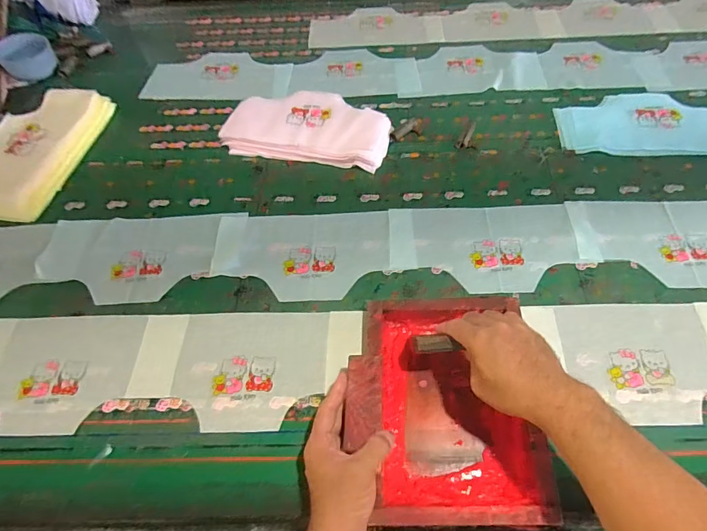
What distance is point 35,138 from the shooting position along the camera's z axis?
0.861 meters

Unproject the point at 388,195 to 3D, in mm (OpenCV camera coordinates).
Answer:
(66, -127, 741)

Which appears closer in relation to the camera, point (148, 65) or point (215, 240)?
point (215, 240)

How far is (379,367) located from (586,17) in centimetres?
104.8

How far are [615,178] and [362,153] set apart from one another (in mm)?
463

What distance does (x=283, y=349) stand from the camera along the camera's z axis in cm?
59.3

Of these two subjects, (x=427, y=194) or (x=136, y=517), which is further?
(x=427, y=194)

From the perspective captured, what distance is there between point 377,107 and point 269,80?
0.277 metres

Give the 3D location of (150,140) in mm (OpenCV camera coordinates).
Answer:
(-418, -260, 879)

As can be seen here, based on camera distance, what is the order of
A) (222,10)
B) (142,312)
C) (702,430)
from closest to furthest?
(702,430) < (142,312) < (222,10)

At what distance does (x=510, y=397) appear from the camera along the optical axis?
38.9 centimetres

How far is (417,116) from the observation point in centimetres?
84.4

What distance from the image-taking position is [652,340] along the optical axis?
552 millimetres

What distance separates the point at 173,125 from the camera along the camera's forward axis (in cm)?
90.0

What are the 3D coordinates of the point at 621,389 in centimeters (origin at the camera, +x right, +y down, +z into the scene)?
(35.5, 16.3, 52.1)

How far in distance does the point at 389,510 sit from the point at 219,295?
395mm

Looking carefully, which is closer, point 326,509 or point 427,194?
point 326,509

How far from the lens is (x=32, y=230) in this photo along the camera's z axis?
761mm

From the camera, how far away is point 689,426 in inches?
19.46

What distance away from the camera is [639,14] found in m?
0.988

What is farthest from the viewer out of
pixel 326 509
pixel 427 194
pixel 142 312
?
pixel 427 194

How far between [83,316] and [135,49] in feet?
2.496

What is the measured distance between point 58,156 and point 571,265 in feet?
3.190
